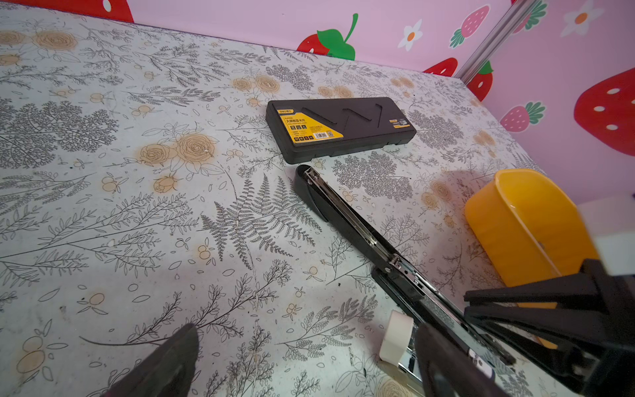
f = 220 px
Depth-wise, along the approach, the stapler seen at [343, 212] lies in front of the fingers by 16 cm.
The forward distance from the fingertips along the gripper's pointing direction to the yellow label seen at [306, 128] is 25 cm.
For the fingers to point right at the yellow label seen at [306, 128], the wrist-cam view says move up.
To center on the stapler seen at [343, 212], the arm must translate right.
